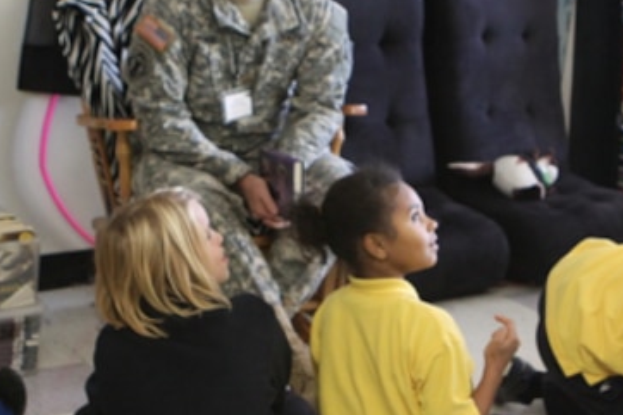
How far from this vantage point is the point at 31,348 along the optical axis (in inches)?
142

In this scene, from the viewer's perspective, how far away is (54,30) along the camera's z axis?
401cm

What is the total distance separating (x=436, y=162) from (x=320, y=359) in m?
1.94

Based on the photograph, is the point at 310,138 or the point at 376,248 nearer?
the point at 376,248

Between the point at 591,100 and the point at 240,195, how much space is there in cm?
183

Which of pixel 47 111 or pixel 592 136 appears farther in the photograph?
pixel 592 136

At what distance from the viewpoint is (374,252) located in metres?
2.65

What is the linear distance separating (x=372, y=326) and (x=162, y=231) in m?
0.45

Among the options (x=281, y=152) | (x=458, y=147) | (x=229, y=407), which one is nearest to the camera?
(x=229, y=407)

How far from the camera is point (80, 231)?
4316 mm

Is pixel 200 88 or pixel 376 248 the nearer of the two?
pixel 376 248

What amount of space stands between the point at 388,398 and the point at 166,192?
0.60 meters

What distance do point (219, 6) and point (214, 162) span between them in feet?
1.43

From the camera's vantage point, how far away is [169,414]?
2.55m

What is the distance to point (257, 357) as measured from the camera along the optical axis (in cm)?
257

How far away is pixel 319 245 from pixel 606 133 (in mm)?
2197

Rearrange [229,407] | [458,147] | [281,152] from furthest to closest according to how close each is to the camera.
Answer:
[458,147] → [281,152] → [229,407]

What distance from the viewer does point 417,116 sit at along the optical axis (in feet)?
14.6

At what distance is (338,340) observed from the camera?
105 inches

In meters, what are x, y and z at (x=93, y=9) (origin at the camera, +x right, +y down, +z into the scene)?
(-0.62, -0.56, 3.81)

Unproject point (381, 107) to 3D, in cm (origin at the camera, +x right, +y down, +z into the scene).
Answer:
(23, -33, 437)

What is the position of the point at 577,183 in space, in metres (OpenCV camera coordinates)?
(0.91, -0.08, 4.53)

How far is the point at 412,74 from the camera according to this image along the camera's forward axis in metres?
4.42
